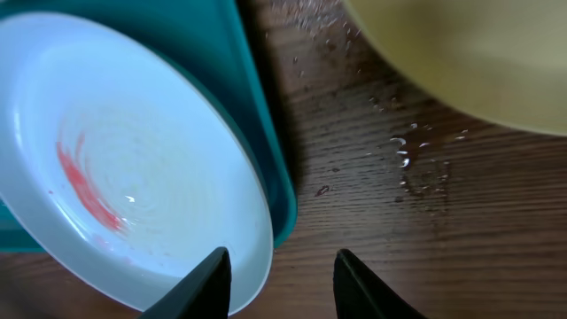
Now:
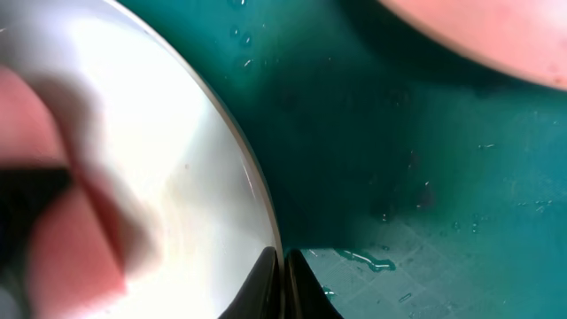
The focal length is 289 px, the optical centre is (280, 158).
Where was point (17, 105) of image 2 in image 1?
out of view
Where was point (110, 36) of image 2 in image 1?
out of view
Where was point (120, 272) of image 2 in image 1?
out of view
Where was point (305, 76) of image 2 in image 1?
out of view
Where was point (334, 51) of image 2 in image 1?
out of view
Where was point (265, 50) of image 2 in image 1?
out of view
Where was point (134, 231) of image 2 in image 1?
out of view
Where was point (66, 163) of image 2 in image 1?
out of view
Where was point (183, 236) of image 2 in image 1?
out of view
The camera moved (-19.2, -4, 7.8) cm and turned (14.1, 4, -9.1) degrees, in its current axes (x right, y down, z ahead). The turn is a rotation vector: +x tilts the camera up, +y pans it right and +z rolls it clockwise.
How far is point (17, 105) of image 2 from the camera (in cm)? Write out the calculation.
Match in image 1: out of view, so can't triangulate
Depth by eye ~ 11.8 cm
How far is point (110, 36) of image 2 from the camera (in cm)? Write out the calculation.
Match in image 1: out of view, so can't triangulate
Depth by eye ~ 10.2 cm
